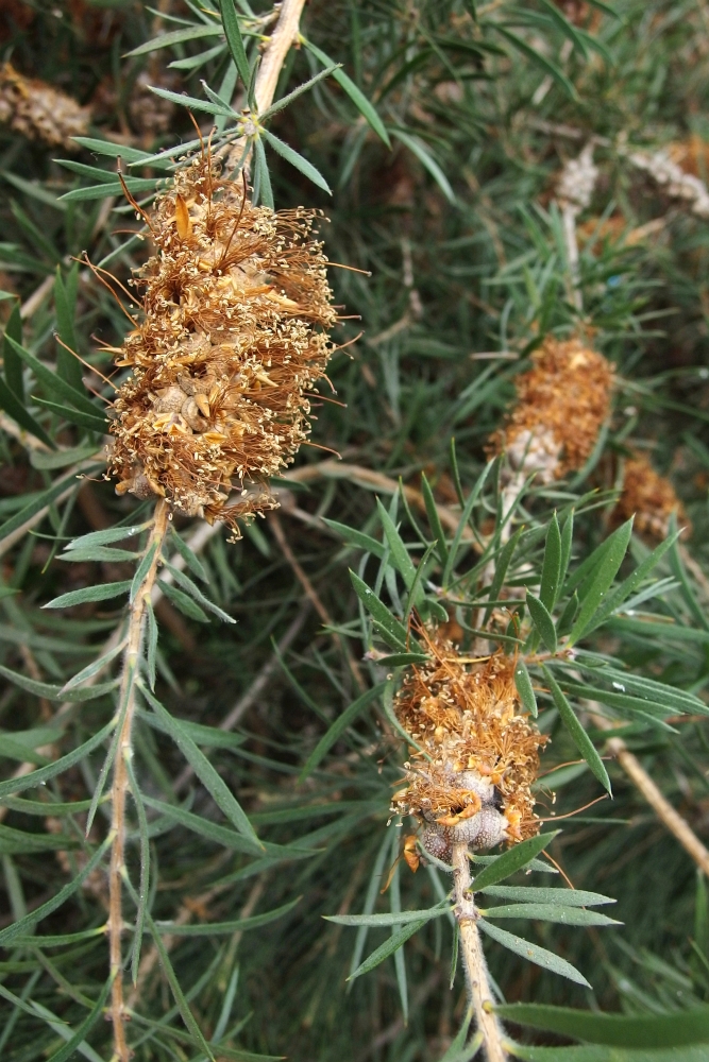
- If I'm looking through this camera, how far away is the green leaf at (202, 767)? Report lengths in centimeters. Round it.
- approx. 24 centimeters
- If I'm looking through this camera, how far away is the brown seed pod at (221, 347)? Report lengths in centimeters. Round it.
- approx. 24 centimeters
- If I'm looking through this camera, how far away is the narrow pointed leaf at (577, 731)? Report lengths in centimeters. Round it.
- approx. 25 centimeters
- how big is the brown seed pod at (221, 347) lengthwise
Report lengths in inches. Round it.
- approx. 3 inches
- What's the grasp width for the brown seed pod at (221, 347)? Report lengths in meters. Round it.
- approx. 0.04 meters
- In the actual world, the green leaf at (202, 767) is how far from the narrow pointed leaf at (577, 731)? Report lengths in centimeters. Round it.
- approx. 8 centimeters
